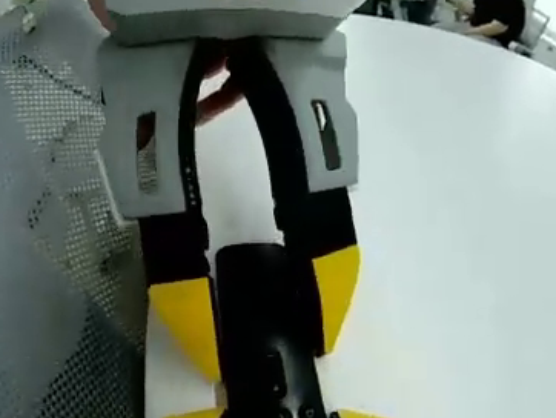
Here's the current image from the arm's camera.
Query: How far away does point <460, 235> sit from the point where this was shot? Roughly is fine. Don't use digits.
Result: Nineteen centimetres.
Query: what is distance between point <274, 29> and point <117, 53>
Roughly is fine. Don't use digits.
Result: Six centimetres.
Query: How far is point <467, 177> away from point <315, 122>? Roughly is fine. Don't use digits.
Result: Eighteen centimetres.
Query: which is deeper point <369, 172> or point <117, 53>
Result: Point <369, 172>.
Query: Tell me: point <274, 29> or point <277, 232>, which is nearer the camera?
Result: Point <274, 29>.
